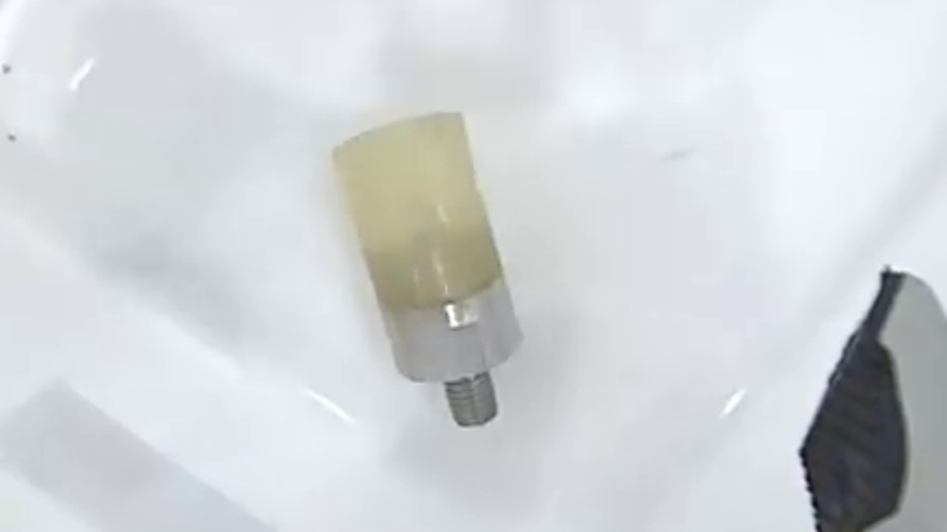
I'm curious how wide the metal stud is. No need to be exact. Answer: 24 millimetres
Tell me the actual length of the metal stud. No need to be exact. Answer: 61 millimetres
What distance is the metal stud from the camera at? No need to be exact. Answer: 184 millimetres
